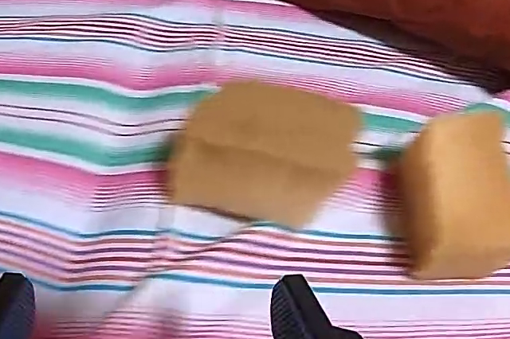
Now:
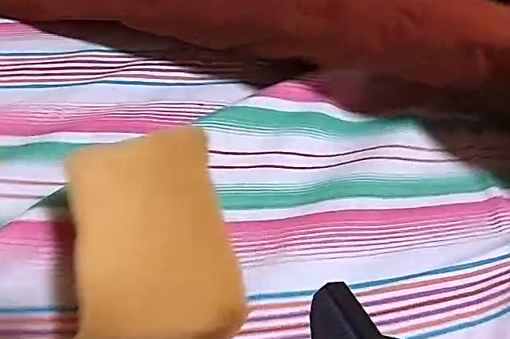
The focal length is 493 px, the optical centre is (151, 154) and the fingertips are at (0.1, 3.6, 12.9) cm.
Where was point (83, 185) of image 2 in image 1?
[433, 145]
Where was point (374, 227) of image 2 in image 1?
out of view
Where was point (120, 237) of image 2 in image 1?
[460, 185]
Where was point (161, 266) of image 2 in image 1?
[486, 206]
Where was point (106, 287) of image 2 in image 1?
[454, 219]
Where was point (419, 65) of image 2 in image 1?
out of view
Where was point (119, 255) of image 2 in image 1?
[460, 197]
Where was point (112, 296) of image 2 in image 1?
[459, 225]
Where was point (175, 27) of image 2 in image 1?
[441, 35]
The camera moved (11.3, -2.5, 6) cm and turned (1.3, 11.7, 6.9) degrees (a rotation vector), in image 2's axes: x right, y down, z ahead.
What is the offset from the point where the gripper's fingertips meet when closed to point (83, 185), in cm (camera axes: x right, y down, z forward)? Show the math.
In image 1: (433, 145)
Lens distortion: too large to triangulate
Depth ≈ 17.0 cm
Right of the camera = (x − centre x) × depth ÷ focal length = (83 − 151) × 17.0 ÷ 493 = -2.3 cm
Down from the camera = (y − centre y) × depth ÷ focal length = (185 − 154) × 17.0 ÷ 493 = 1.1 cm
Offset = (right, down, depth) − fingertips = (-2.3, 1.1, 17.0) − (0.1, 3.6, 12.9) = (-2.4, -2.5, 4.1) cm
Between the fingers? no
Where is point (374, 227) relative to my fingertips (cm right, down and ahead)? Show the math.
In image 1: out of view, so can't triangulate
Depth ≈ 21.9 cm
Right of the camera ≈ 10.8 cm
Down from the camera ≈ 3.5 cm
Offset = (right, down, depth) − fingertips = (10.8, 3.5, 21.9) − (0.1, 3.6, 12.9) = (10.7, -0.1, 9.0) cm
Between the fingers? no
